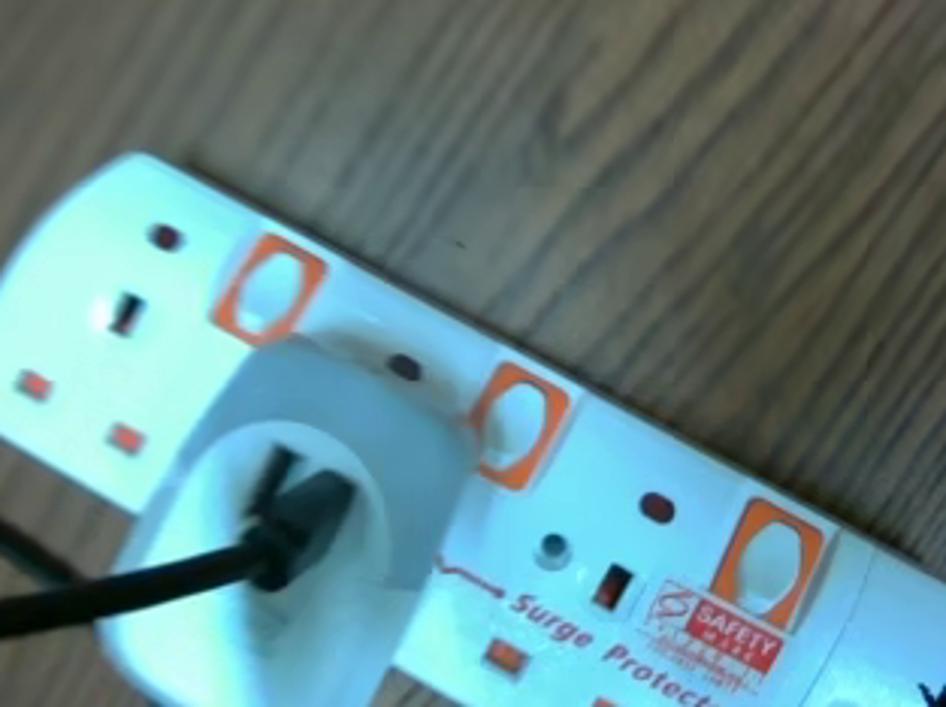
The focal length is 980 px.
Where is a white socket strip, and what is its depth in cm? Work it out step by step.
Pixel: (693, 635)
Edge pixels: (399, 663), (564, 375)
Apparent size = √((564 - 399)² + (663 - 375)²) = 332 px
Physical size ≈ 6.4 cm
Distance from the camera = focal length × physical size / apparent size = 980 × 6.4 / 332 = 18.9 cm
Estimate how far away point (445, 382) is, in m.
0.187
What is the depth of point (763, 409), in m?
0.204
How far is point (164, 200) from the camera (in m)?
0.196
